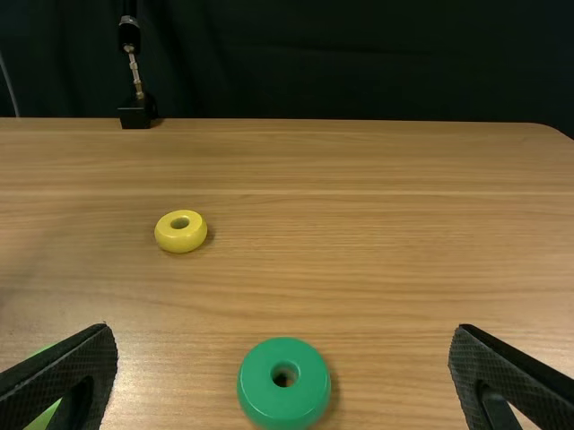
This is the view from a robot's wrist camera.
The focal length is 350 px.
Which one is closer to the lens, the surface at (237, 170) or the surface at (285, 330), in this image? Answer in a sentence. The surface at (285, 330) is closer.
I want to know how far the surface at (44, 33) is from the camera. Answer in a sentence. Its depth is about 25.1 inches.
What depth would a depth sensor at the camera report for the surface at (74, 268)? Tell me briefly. Somewhere near 12.3 inches.
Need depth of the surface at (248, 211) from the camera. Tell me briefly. About 15.1 inches from the camera.
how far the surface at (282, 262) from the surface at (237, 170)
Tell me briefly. 7.1 inches or so.
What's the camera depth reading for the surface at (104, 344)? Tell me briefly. Close to 3.6 inches.
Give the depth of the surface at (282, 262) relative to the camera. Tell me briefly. Maybe 12.7 inches.
